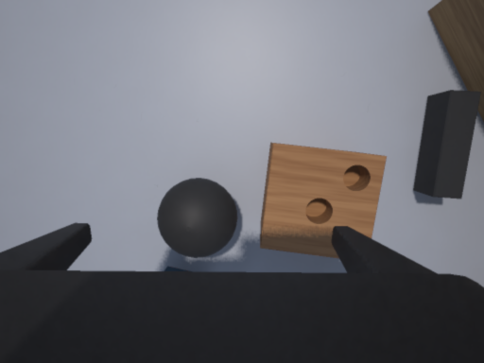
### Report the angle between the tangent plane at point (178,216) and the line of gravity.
68°.

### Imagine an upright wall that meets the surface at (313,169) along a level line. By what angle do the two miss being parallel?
90°.

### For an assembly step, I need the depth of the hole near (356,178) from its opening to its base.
0.018 m.

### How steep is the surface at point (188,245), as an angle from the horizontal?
26°.

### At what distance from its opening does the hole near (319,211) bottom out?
0.017 m.

